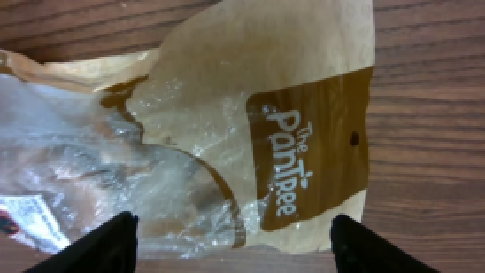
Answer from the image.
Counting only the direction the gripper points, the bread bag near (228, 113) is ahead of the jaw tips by 2 inches.
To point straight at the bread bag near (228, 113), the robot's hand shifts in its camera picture up.
